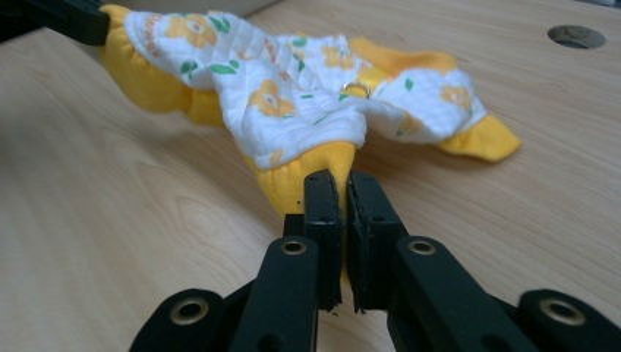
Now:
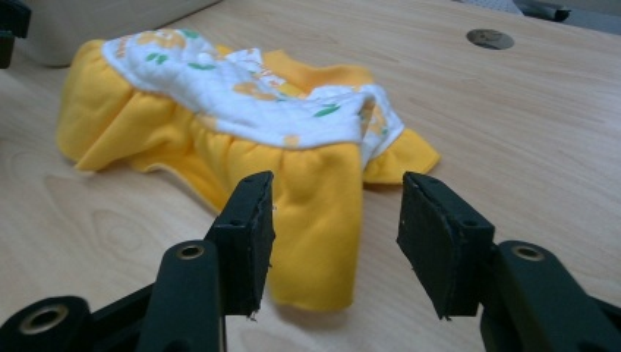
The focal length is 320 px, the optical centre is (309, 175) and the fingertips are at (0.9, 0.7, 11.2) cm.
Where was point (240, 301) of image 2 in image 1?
[327, 296]
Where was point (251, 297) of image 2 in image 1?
[335, 292]
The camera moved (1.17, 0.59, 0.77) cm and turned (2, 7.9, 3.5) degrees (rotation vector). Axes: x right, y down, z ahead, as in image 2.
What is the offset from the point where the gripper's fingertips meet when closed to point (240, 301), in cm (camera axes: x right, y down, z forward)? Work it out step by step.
Same point in image 1: (327, 296)
Lens distortion: small
Without the rotation = (327, 296) rotated by (-2, -7.9, -3.5) degrees = (291, 309)
Shift in x = 291 - 240 = 51 px
Pixels from centre = 291 - 309 = -18 px
Depth = (focal length * move right - pixels from centre * move ahead) / shift = (320 * 1.17 - (-18) * 0.77) / 51 = (374.4 - (-13.86)) / 51 = 388.26 / 51 = 7.6 cm
Right of the camera = (x - centre x) * depth / focal length = (240 - 309) * 7.6 / 320 = -1.6 cm
Down from the camera = (y - centre y) * depth / focal length = (301 - 175) * 7.6 / 320 = 3.0 cm
Offset = (right, down, depth) - fingertips = (-1.6, 3.0, 7.6) - (0.9, 0.7, 11.2) = (-2.5, 2.3, -3.6) cm
Would closing now pinch that exact spot? maybe
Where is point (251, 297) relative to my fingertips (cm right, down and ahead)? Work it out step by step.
Same point in image 1: (335, 292)
Lens distortion: small
Without the rotation = (335, 292) rotated by (-2, -7.9, -3.5) degrees = (298, 304)
Shift in x = 298 - 251 = 47 px
Pixels from centre = 298 - 309 = -11 px
Depth = (focal length * move right - pixels from centre * move ahead) / shift = (320 * 1.17 - (-11) * 0.77) / 47 = (374.4 - (-8.47)) / 47 = 382.87 / 47 = 8.1 cm
Right of the camera = (x - centre x) * depth / focal length = (251 - 309) * 8.1 / 320 = -1.5 cm
Down from the camera = (y - centre y) * depth / focal length = (297 - 175) * 8.1 / 320 = 3.1 cm
Offset = (right, down, depth) - fingertips = (-1.5, 3.1, 8.1) - (0.9, 0.7, 11.2) = (-2.4, 2.4, -3.1) cm
Would closing now pinch that exact spot? maybe
